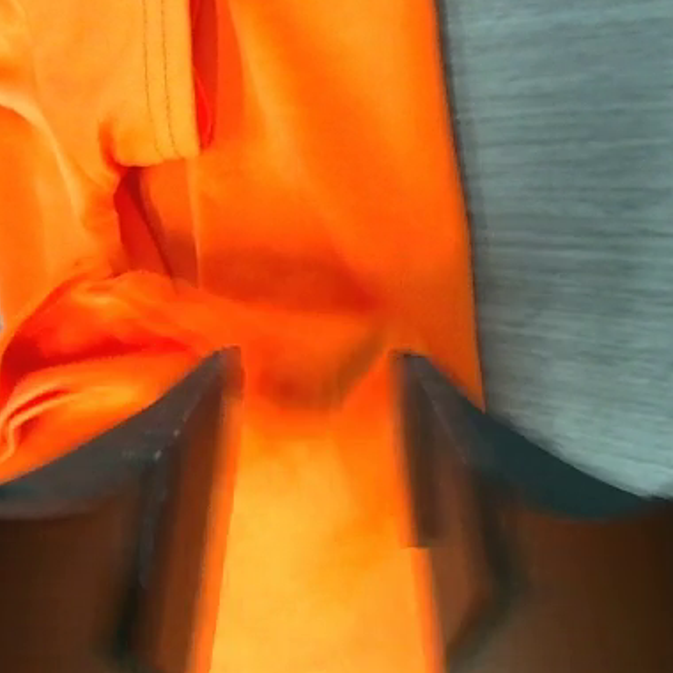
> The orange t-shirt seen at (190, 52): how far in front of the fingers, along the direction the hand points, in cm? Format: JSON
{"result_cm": 9.1}
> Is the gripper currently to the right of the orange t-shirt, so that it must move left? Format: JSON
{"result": true}
